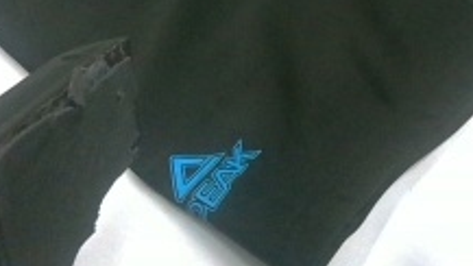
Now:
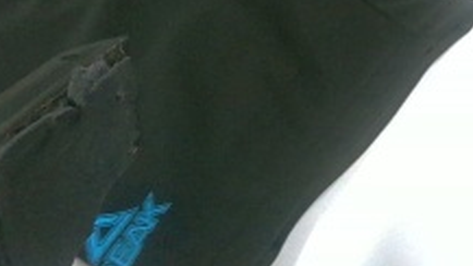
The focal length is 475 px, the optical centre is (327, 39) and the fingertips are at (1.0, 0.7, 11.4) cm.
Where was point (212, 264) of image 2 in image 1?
[302, 215]
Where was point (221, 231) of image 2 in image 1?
[311, 185]
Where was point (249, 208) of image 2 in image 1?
[340, 167]
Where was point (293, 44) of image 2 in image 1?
[382, 23]
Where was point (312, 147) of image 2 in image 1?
[403, 119]
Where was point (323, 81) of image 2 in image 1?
[413, 61]
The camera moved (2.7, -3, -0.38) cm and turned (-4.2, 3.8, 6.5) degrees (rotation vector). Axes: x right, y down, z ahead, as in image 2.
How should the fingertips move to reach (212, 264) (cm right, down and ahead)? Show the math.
Match in image 1: (302, 215)
Lens distortion: small
Corrected for the turn = (302, 215) rotated by (4.2, -3.8, -6.5) degrees = (289, 181)
Parallax in y = 181 − 264 = -83 px
Pixels from centre = 181 − 39 = 142 px
Depth = (focal length × move down − pixels from centre × move ahead) / parallax = (475 × (-3) − 142 × (-0.38)) / (-83) = (-1425 − (-53.96)) / (-83) = -1371.04 / (-83) = 16.5 cm
Right of the camera = (x − centre x) × depth / focal length = (212 − 327) × 16.5 / 475 = -4.0 cm
Down from the camera = (y − centre y) × depth / focal length = (264 − 39) × 16.5 / 475 = 7.8 cm
From the fingertips = (right, down, depth) − fingertips = (-4.0, 7.8, 16.5) − (1.0, 0.7, 11.4) = (-5.0, 7.1, 5.1) cm
Would the fingertips close on that exact spot? no
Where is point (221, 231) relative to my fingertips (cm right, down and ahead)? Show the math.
Match in image 1: (311, 185)
Lens distortion: small
Corrected for the turn = (311, 185) rotated by (4.2, -3.8, -6.5) degrees = (294, 151)
Parallax in y = 151 − 231 = -80 px
Pixels from centre = 151 − 39 = 112 px
Depth = (focal length × move down − pixels from centre × move ahead) / parallax = (475 × (-3) − 112 × (-0.38)) / (-80) = (-1425 − (-42.56)) / (-80) = -1382.44 / (-80) = 17.3 cm
Right of the camera = (x − centre x) × depth / focal length = (221 − 327) × 17.3 / 475 = -3.9 cm
Down from the camera = (y − centre y) × depth / focal length = (231 − 39) × 17.3 / 475 = 7.0 cm
From the fingertips = (right, down, depth) − fingertips = (-3.9, 7.0, 17.3) − (1.0, 0.7, 11.4) = (-4.9, 6.3, 5.9) cm
Would the fingertips close on that exact spot? no
